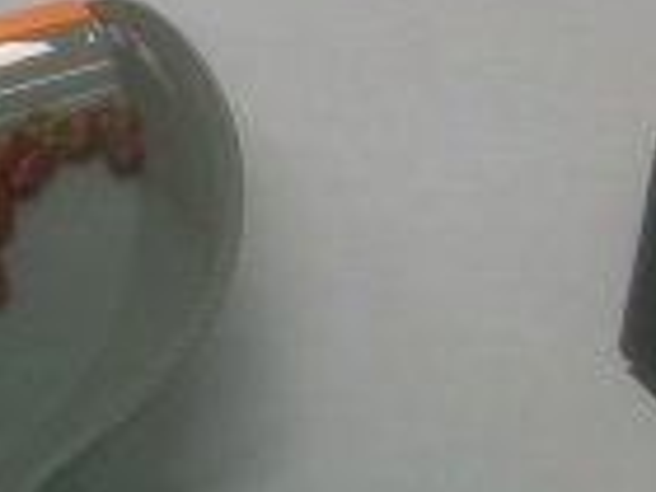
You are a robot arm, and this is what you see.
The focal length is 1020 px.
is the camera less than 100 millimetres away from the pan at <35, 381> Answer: Nope.
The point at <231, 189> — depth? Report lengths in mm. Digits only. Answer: 198
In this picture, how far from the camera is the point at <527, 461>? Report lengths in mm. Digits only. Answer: 196
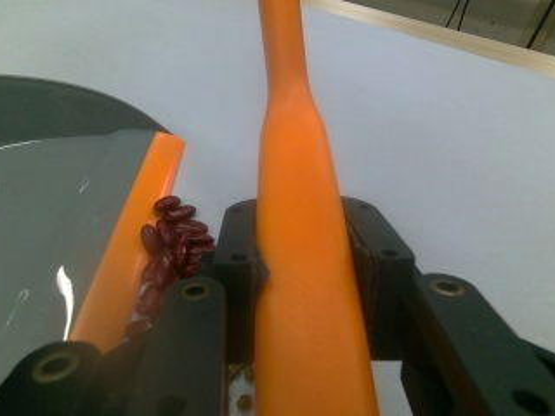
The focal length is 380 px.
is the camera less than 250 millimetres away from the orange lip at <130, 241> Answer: Yep.
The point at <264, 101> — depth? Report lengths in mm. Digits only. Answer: 252
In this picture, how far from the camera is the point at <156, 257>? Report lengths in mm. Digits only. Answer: 156
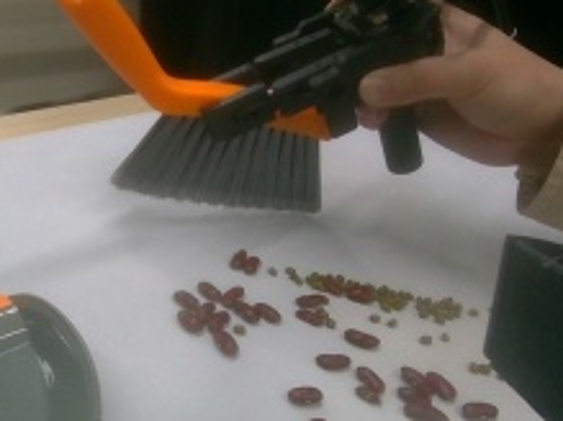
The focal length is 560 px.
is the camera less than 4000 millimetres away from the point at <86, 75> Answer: Yep.
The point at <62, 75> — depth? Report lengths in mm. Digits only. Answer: 1610
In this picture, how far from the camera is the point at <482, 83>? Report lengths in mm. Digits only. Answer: 316
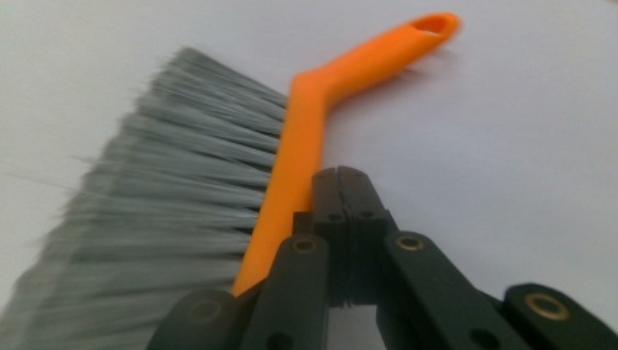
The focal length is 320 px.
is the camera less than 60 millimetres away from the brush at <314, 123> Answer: Nope.
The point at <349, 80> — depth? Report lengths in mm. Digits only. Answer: 148
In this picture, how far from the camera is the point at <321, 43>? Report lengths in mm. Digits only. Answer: 180
